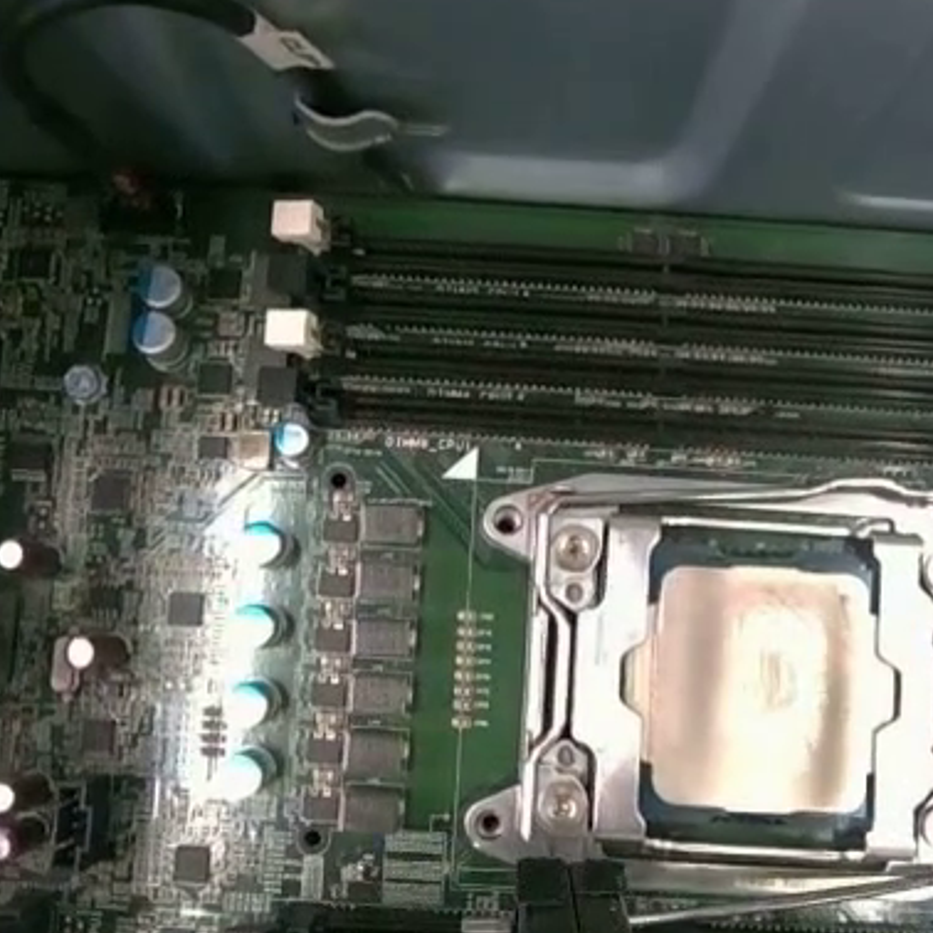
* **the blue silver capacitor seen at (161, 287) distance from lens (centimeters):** 17.9
